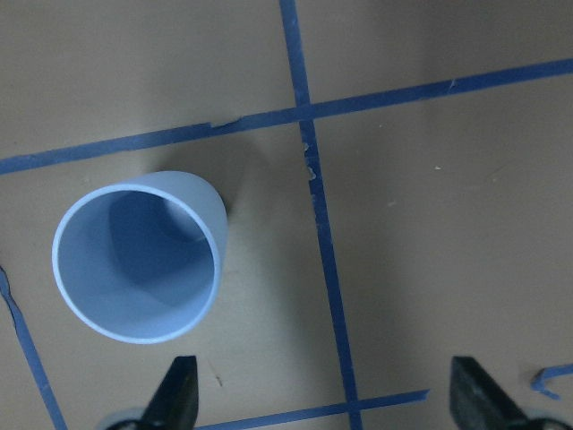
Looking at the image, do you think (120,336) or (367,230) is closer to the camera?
(120,336)

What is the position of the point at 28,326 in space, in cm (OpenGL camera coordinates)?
(-20.0, -8.4, -31.7)

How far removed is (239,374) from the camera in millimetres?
333

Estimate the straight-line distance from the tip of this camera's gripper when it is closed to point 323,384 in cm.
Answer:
19.4

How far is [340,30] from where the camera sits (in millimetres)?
267

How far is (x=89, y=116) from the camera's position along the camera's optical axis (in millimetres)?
277

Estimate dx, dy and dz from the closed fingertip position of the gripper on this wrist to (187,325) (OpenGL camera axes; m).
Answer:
(-0.062, 0.004, -0.043)

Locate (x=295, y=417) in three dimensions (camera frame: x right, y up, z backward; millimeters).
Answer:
(6, -166, -344)

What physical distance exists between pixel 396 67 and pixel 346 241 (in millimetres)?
124

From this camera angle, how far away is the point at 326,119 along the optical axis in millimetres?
281

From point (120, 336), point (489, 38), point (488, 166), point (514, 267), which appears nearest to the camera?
point (120, 336)

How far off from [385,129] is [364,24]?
0.224 ft

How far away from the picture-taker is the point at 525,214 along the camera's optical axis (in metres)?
0.302

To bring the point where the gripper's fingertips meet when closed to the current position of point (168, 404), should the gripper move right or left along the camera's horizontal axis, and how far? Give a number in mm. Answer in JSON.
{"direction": "left", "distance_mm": 45}

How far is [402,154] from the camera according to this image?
28.9cm

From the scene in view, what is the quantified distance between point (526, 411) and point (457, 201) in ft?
0.654

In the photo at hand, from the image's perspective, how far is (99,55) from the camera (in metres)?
0.267

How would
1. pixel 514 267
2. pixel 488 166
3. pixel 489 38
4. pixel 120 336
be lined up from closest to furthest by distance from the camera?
pixel 120 336 → pixel 489 38 → pixel 488 166 → pixel 514 267

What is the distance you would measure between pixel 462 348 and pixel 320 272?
13.2 centimetres

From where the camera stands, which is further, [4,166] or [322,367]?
[322,367]

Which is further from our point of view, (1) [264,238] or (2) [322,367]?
(2) [322,367]

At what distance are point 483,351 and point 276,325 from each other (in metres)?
0.167

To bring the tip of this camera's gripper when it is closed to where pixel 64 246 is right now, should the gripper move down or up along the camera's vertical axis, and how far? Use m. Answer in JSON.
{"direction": "up", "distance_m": 0.043}

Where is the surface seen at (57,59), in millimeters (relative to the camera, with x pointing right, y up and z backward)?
(-149, 102, -267)

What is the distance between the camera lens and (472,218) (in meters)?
0.302

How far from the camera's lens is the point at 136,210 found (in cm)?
27.6

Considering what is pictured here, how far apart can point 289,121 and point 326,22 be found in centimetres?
6.6
